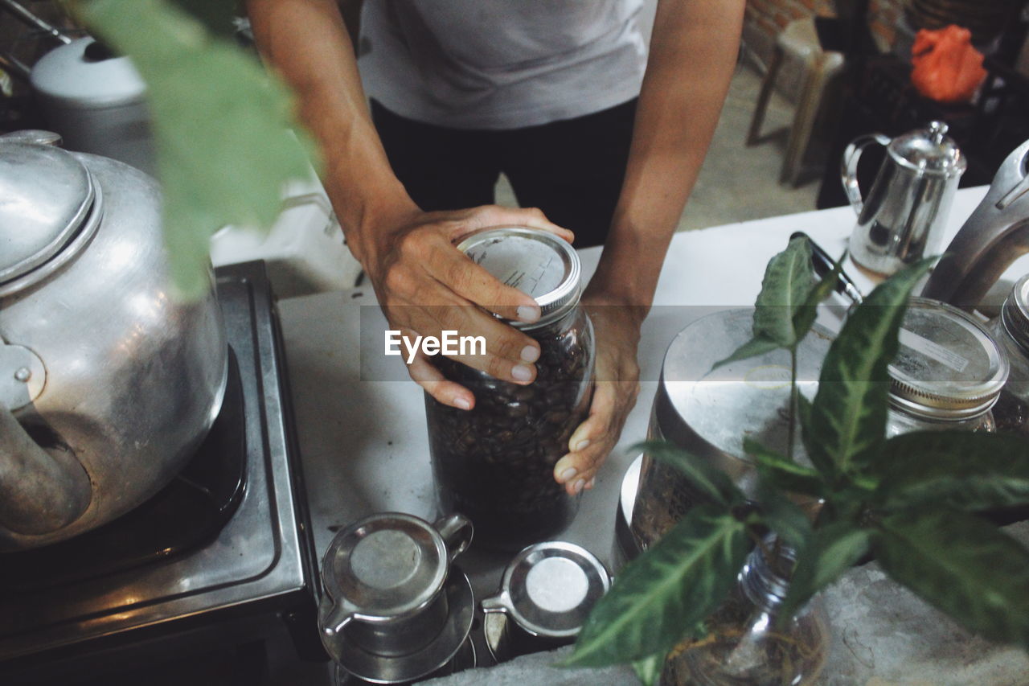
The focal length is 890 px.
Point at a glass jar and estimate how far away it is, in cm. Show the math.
Position in the image: (511, 413)
Edge pixels: (496, 546), (546, 234)
Size in the image = √((546 − 496)² + (546 − 234)²) = 316 px
Actual size ≈ 17.2 cm
Depth = focal length × actual size ÷ size in the image = 890 × 17.2 ÷ 316 = 48.4 cm
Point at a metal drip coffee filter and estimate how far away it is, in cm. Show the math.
Position in the image: (396, 597)
Edge pixels: (370, 681), (419, 518)
Size in the image = √((419 − 370)² + (681 − 518)²) = 170 px
Actual size ≈ 8.4 cm
Depth = focal length × actual size ÷ size in the image = 890 × 8.4 ÷ 170 = 44.0 cm
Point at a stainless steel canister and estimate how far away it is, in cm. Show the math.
Position in the image: (716, 411)
Edge pixels: (624, 551), (815, 326)
Size in the image = √((815 − 624)² + (551 − 326)²) = 295 px
Actual size ≈ 13.4 cm
Depth = focal length × actual size ÷ size in the image = 890 × 13.4 ÷ 295 = 40.4 cm
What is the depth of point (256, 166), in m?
0.180
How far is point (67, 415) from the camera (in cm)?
39.3
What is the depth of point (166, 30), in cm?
18.1
